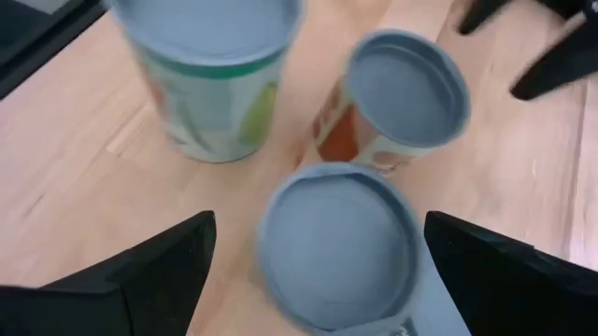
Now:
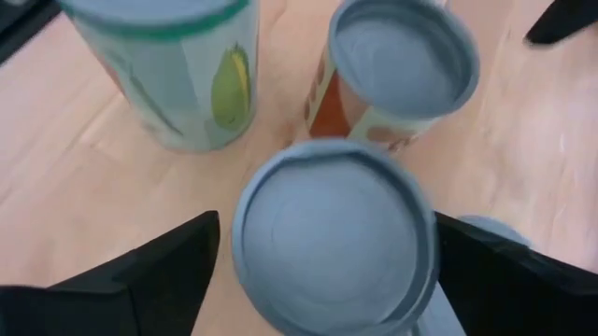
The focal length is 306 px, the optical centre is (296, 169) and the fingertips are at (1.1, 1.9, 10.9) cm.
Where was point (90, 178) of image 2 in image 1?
[117, 185]
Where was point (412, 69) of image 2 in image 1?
[415, 100]
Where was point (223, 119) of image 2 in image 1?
[248, 139]
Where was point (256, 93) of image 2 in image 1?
[274, 114]
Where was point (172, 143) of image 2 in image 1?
[195, 155]
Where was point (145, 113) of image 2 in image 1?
[178, 130]
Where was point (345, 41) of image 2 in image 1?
[361, 74]
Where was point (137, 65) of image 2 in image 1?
[186, 93]
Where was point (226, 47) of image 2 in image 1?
[264, 83]
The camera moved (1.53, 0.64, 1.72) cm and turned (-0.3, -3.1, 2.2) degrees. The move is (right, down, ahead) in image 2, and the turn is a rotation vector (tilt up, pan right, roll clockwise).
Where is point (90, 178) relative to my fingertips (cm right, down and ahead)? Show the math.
Match in image 1: (117, 185)
Lens distortion: small
Corrected for the turn = (117, 185) rotated by (0.3, 3.1, -2.2) degrees = (139, 189)
Parallax in x = 139 − 90 = 49 px
Pixels from centre = 139 − 296 = -157 px
Depth = (focal length × move right − pixels from centre × move ahead) / parallax = (306 × 1.53 − (-157) × 1.72) / 49 = (468.18 − (-270.04)) / 49 = 738.22 / 49 = 15.1 cm
Right of the camera = (x − centre x) × depth / focal length = (90 − 296) × 15.1 / 306 = -10.2 cm
Down from the camera = (y − centre y) × depth / focal length = (178 − 169) × 15.1 / 306 = 0.4 cm
Offset = (right, down, depth) − fingertips = (-10.2, 0.4, 15.1) − (1.1, 1.9, 10.9) = (-11.3, -1.5, 4.2) cm
Is that point where the fingertips would close? no
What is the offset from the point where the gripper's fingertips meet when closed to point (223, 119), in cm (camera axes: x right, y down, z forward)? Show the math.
Match in image 1: (248, 139)
Lens distortion: small
Corrected for the turn = (248, 139) rotated by (0.3, 3.1, -2.2) degrees = (264, 139)
Parallax in x = 264 − 223 = 41 px
Pixels from centre = 264 − 296 = -32 px
Depth = (focal length × move right − pixels from centre × move ahead) / parallax = (306 × 1.53 − (-32) × 1.72) / 41 = (468.18 − (-55.04)) / 41 = 523.22 / 41 = 12.8 cm
Right of the camera = (x − centre x) × depth / focal length = (223 − 296) × 12.8 / 306 = -3.1 cm
Down from the camera = (y − centre y) × depth / focal length = (119 − 169) × 12.8 / 306 = -2.1 cm
Offset = (right, down, depth) − fingertips = (-3.1, -2.1, 12.8) − (1.1, 1.9, 10.9) = (-4.2, -4.0, 1.9) cm
Is that point where the fingertips would close? no
